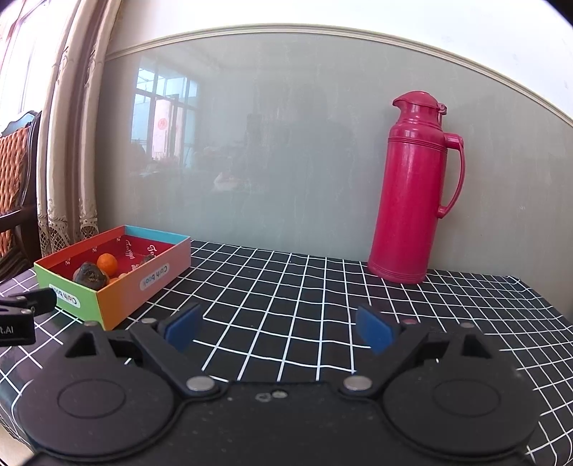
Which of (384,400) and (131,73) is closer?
(384,400)

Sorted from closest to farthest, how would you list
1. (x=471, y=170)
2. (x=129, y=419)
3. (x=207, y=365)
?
(x=129, y=419), (x=207, y=365), (x=471, y=170)

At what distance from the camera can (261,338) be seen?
1.025 ft

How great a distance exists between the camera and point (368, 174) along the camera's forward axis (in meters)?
0.57

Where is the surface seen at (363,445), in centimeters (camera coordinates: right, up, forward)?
(1.5, -3.7, 3.7)

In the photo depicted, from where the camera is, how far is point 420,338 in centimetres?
7.4

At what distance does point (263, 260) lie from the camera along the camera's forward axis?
0.55m

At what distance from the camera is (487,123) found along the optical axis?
1.540 ft

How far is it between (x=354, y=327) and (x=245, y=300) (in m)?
0.17

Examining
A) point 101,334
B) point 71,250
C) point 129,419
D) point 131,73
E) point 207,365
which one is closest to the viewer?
point 129,419

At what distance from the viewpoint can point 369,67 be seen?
49.4cm

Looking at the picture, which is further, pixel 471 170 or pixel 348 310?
pixel 471 170

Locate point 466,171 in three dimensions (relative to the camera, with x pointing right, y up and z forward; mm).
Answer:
(455, 177, 518)

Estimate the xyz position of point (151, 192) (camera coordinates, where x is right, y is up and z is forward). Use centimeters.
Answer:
(-35.4, 14.1, 66.4)

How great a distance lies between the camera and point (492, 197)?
1.703 ft

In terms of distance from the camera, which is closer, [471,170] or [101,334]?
[101,334]

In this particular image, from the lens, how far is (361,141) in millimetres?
549

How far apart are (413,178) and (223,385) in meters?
0.50

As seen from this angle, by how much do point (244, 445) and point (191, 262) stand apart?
46.9cm

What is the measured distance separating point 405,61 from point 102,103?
864 millimetres

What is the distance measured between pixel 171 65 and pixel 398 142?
603 mm

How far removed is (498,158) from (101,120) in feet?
3.75

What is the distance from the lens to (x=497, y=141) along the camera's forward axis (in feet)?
1.56
